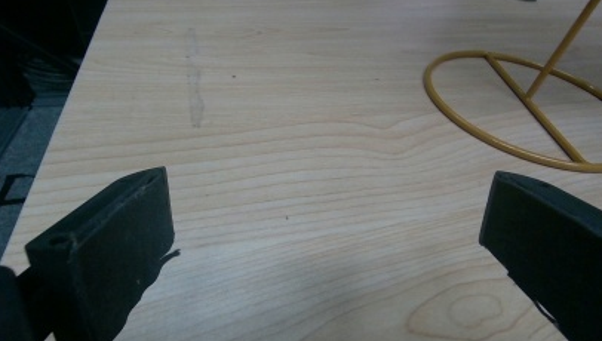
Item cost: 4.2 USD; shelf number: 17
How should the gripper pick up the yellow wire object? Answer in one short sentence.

Grip it gently by its upright rod so the thin wire doesn't bend.

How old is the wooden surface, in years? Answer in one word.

Unknown

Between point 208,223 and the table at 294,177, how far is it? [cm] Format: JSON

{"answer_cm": 5.3}

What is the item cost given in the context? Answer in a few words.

4.2 USD

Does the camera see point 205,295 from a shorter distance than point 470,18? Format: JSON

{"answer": true}

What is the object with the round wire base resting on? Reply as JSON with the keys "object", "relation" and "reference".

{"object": "yellow wire stand", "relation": "on", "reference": "wooden table"}

